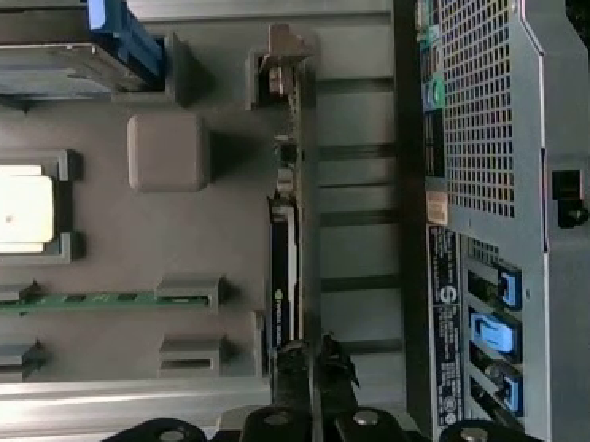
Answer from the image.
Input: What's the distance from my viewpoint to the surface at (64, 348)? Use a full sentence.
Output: Along the camera's viewing axis, the surface at (64, 348) is 14.7 in out.
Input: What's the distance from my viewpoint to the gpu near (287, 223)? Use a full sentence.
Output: Along the camera's viewing axis, the gpu near (287, 223) is 11.7 in out.
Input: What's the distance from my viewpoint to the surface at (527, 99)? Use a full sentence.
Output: Along the camera's viewing axis, the surface at (527, 99) is 8.7 in out.
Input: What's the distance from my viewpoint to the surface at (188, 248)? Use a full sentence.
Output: Along the camera's viewing axis, the surface at (188, 248) is 14.6 in out.
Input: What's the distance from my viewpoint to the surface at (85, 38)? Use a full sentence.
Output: Along the camera's viewing axis, the surface at (85, 38) is 8.4 in out.
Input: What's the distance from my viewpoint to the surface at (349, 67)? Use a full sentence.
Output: Along the camera's viewing axis, the surface at (349, 67) is 14.6 in out.
